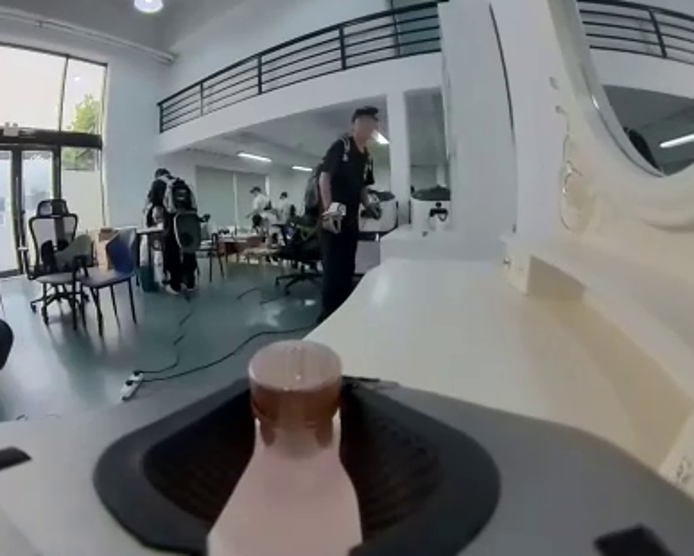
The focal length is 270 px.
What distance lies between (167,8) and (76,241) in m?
5.736

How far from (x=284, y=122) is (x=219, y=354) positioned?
362.6cm

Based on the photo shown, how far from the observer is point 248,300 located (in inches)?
103.31

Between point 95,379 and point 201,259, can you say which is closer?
point 95,379

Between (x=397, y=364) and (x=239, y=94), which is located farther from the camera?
(x=239, y=94)

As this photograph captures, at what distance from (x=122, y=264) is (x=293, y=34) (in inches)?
159.11

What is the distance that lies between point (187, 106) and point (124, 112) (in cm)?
144.9

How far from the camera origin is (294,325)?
2107 mm

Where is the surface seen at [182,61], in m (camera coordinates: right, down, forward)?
(-3.364, -4.579, 3.960)

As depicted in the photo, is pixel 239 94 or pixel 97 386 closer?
pixel 97 386

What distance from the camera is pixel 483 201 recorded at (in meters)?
1.096

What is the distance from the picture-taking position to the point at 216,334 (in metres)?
1.868

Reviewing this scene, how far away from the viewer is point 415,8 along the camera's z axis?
99.18 inches

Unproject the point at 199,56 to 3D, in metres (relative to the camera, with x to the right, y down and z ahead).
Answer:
(-2.780, -4.386, 3.777)

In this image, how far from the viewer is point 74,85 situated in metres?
2.782

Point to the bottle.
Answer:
(284, 492)

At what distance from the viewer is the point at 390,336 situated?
0.328 meters

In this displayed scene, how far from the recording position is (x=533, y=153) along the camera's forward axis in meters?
0.779
